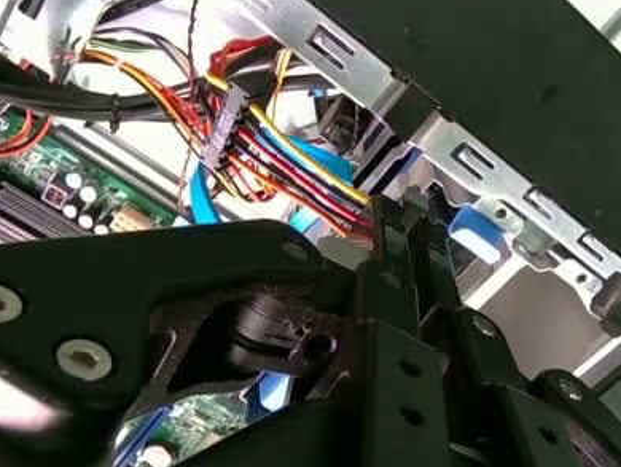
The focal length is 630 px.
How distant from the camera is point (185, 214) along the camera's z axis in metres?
0.351

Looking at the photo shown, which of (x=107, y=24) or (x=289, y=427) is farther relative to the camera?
(x=107, y=24)

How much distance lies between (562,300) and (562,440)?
176 millimetres

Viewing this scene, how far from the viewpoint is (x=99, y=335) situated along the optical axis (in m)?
0.076

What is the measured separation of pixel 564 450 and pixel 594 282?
11.8 cm

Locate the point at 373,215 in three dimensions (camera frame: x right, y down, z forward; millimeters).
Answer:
(16, -4, 155)

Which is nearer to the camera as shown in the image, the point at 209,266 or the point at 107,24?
the point at 209,266

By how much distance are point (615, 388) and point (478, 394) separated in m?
0.114

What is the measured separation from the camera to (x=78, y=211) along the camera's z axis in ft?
1.115

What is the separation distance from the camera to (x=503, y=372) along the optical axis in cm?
11.2

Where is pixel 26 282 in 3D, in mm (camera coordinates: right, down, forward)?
(-35, 6, 79)

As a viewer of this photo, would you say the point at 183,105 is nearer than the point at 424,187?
No

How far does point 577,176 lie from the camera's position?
162 millimetres

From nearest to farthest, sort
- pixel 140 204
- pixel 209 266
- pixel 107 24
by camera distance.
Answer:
pixel 209 266 → pixel 107 24 → pixel 140 204

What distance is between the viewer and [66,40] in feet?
0.868

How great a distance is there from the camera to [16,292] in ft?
0.252

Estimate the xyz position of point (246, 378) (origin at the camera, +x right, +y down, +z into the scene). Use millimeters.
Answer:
(-11, 25, 109)

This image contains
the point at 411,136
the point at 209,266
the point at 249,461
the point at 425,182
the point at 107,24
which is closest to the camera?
the point at 249,461

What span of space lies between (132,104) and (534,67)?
18.1cm

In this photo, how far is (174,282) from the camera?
0.301 ft

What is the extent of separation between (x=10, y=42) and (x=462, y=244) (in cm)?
19.9

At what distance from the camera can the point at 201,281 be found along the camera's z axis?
9.5 centimetres

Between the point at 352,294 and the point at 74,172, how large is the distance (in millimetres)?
254
